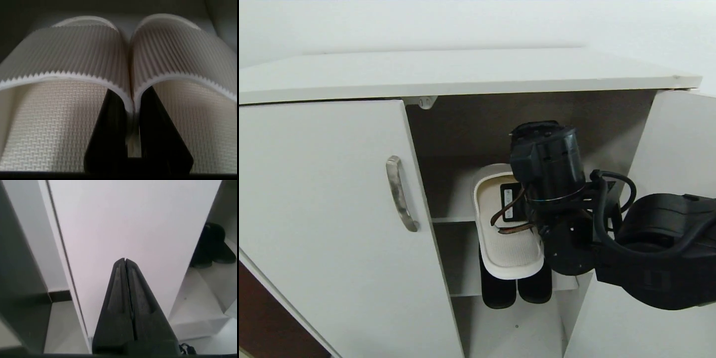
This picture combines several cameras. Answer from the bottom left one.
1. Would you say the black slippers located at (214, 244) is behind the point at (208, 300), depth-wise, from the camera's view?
No
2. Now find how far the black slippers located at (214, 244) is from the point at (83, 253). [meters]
0.401 m
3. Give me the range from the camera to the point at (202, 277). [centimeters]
70.4 cm
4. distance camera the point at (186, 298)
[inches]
25.0 in
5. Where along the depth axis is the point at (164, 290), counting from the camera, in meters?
0.412 m
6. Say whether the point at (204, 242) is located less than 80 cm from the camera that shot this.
Yes
